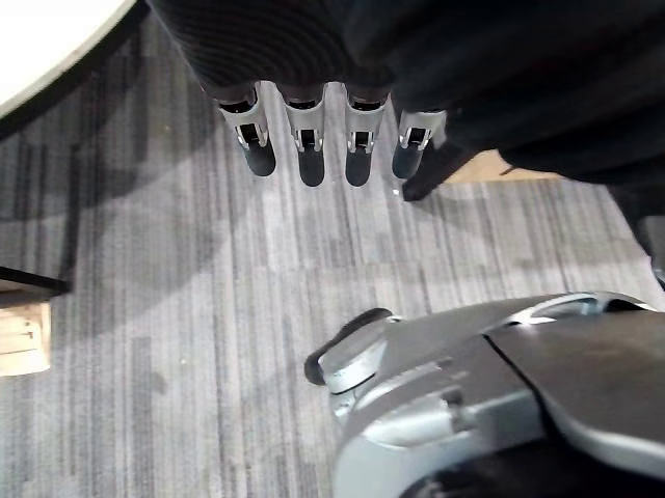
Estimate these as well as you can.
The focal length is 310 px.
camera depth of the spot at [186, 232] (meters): 0.577
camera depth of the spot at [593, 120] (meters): 0.077
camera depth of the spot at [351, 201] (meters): 0.646
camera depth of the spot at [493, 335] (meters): 0.148
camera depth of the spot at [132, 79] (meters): 0.616
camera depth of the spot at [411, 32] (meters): 0.064
